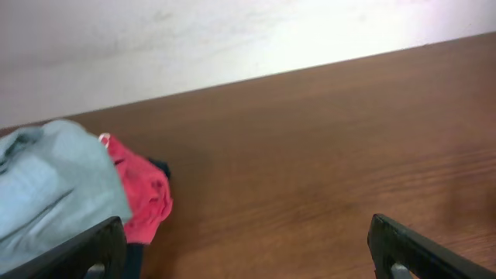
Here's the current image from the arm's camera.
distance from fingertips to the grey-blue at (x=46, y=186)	15.7 centimetres
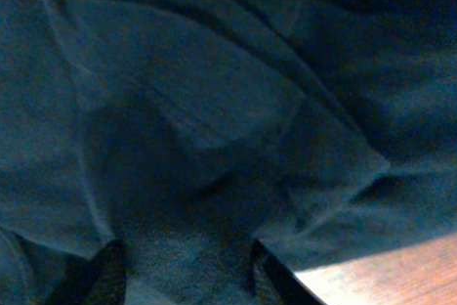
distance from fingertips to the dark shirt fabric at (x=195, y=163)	2.9 centimetres
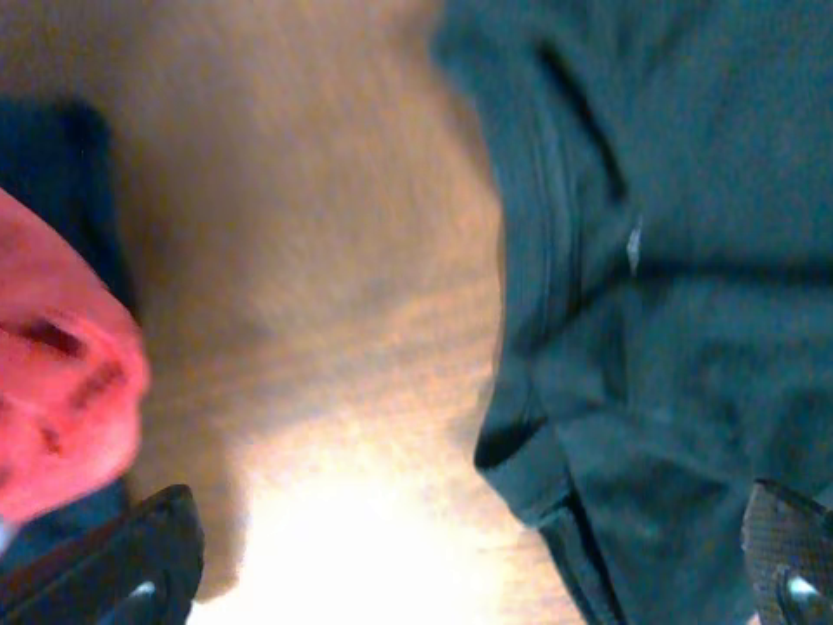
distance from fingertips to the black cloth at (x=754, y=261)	13.1 centimetres
